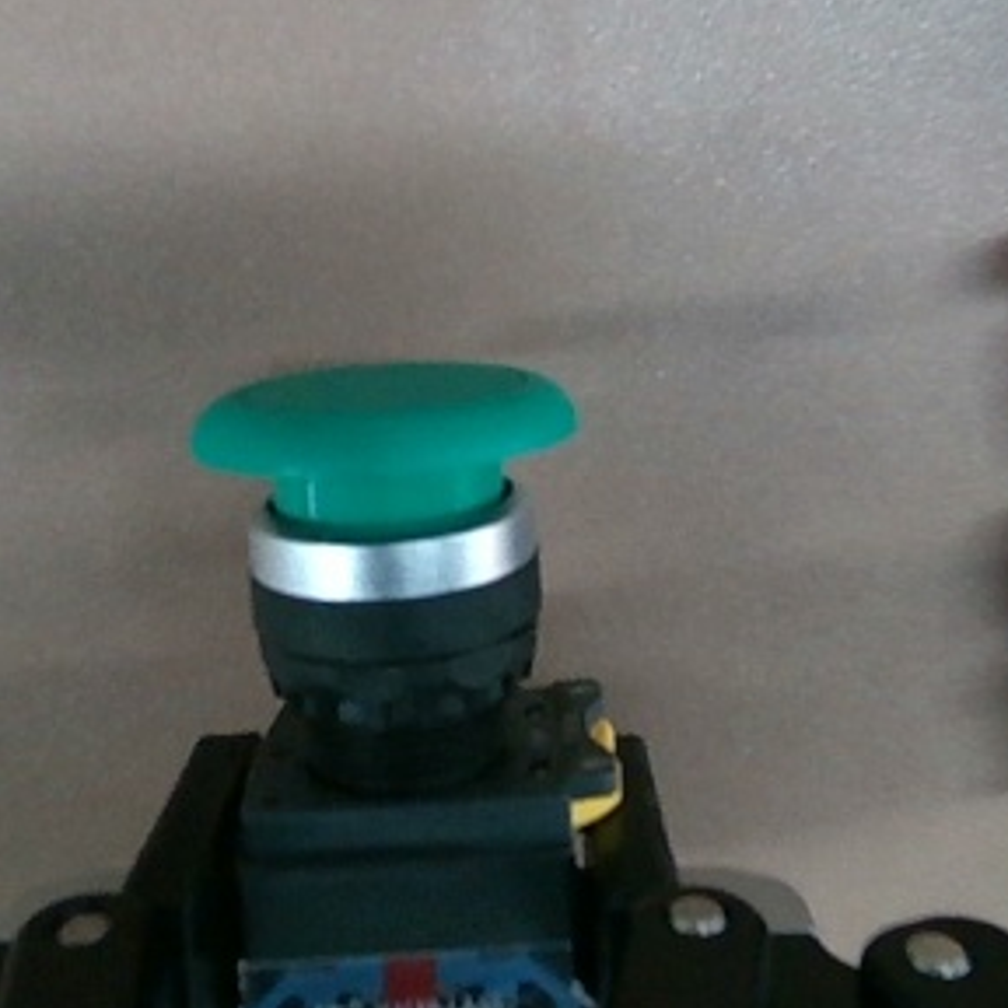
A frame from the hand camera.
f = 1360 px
Q1. Width across the green-capped button, please. Give it in millimeters. Just the number.
A1. 32

